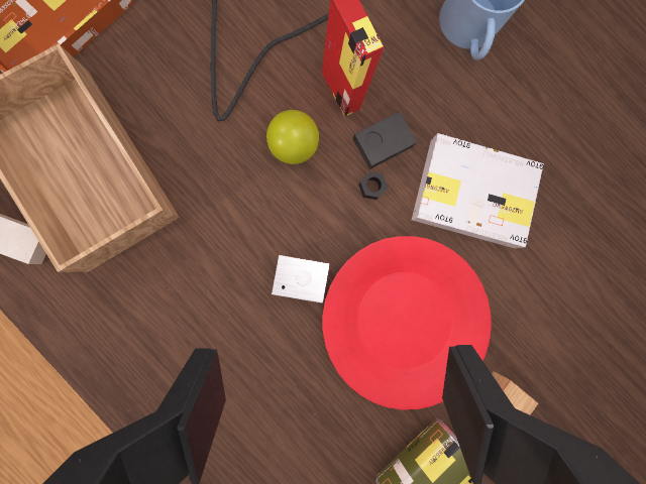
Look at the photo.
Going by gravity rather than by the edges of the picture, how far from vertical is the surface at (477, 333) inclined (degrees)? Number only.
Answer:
73
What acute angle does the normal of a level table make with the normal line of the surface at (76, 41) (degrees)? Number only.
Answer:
90
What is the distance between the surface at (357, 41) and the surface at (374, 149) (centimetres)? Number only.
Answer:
15.0
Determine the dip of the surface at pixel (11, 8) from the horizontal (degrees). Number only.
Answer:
0
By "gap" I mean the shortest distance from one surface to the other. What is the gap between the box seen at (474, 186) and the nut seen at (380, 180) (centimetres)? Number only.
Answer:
4.6
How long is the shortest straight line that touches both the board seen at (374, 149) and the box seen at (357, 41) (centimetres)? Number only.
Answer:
3.2
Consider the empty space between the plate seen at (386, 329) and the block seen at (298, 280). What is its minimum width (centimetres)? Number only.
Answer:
0.5
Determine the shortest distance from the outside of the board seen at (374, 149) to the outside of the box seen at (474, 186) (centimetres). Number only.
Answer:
2.2
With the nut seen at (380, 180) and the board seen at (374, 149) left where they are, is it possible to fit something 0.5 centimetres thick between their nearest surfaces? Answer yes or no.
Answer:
yes
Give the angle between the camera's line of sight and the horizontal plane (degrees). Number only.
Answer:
84
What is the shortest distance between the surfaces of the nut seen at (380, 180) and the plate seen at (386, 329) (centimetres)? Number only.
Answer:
5.5
